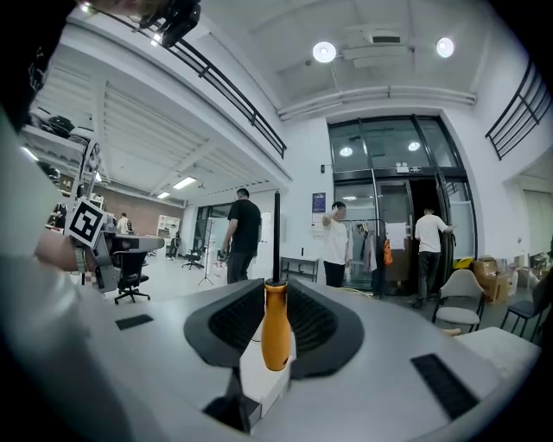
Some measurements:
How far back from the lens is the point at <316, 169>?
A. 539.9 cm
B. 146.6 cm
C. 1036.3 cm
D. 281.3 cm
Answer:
D
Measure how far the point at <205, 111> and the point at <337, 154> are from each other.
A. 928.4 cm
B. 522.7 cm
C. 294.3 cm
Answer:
C
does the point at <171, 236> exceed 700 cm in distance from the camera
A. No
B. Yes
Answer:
A
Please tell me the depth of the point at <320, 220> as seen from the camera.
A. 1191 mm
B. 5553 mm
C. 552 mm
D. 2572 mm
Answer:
D
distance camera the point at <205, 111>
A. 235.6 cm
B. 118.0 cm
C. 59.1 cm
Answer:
B
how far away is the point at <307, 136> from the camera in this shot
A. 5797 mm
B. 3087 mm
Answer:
B
